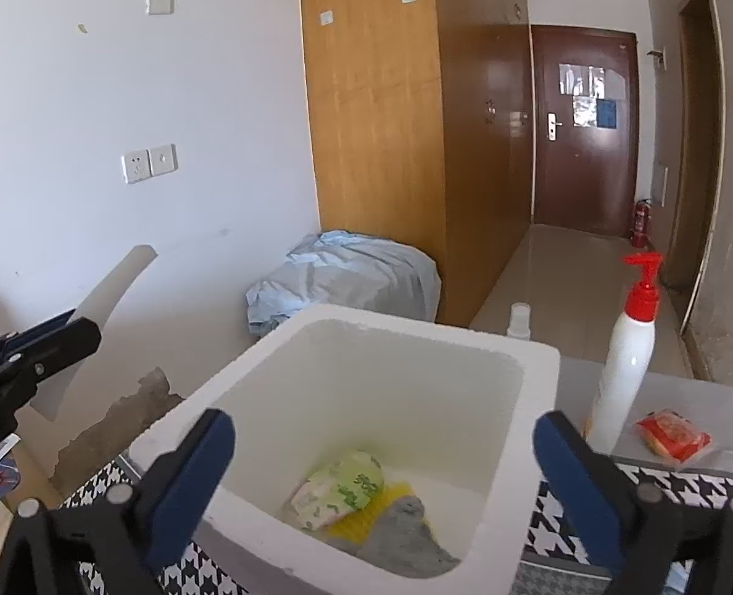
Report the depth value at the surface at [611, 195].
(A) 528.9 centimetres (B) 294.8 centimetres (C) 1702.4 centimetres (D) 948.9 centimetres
B
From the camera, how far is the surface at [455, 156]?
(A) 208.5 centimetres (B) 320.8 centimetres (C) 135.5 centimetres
C
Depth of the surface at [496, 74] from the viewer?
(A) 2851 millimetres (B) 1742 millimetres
B
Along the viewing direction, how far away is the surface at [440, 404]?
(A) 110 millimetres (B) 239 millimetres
B
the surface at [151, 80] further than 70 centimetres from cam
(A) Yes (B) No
A
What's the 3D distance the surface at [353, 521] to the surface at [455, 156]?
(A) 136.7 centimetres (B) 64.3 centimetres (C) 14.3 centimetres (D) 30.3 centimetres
A
